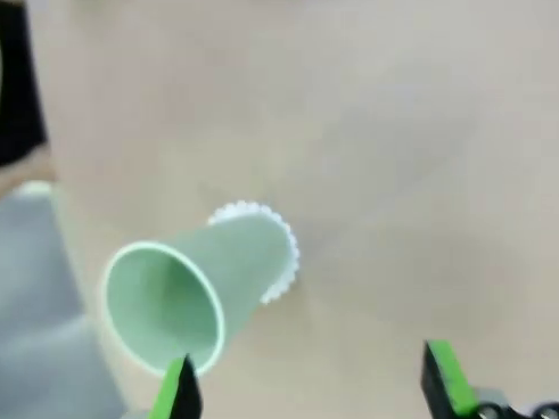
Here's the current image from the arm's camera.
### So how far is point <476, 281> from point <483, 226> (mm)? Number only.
49

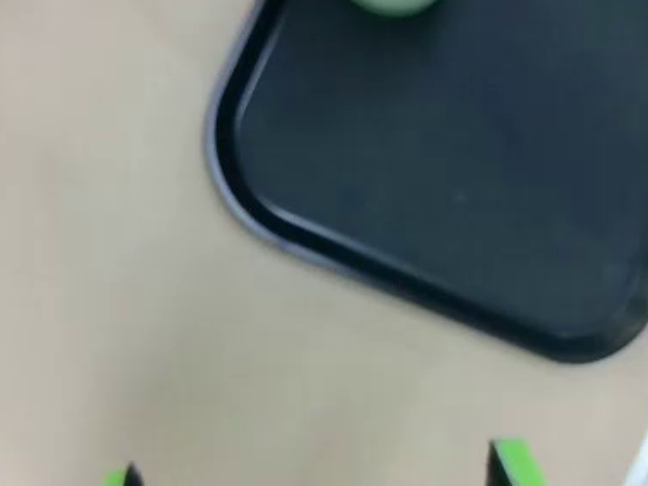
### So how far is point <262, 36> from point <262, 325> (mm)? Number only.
142

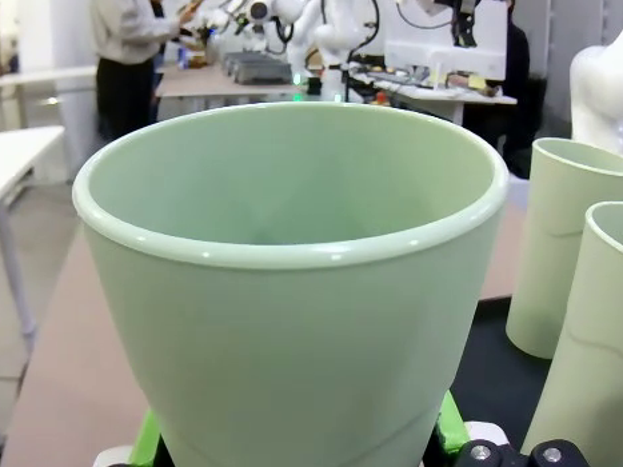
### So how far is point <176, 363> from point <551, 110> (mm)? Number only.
4058

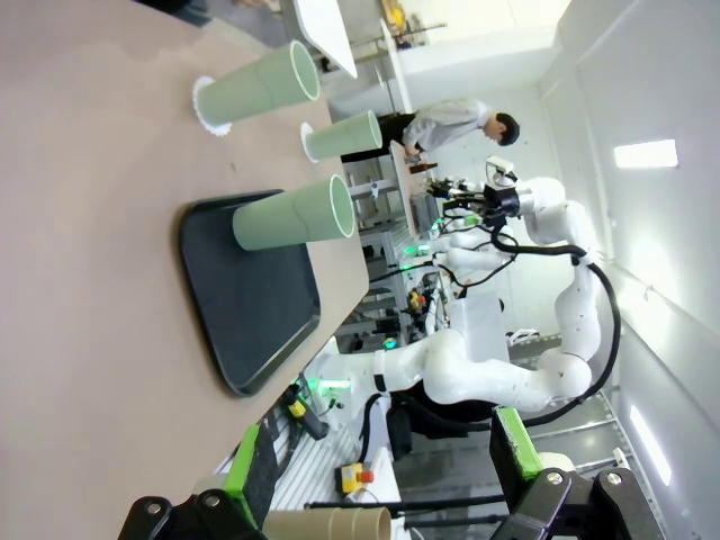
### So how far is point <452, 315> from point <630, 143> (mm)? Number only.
2184

